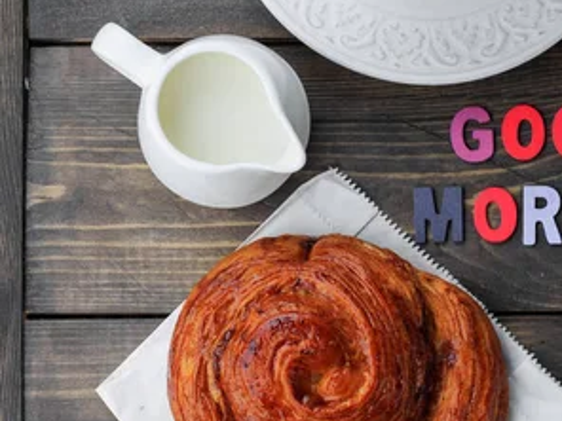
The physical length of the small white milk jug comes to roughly 89 mm.
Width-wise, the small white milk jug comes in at 63 mm.
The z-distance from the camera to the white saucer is 710 mm.
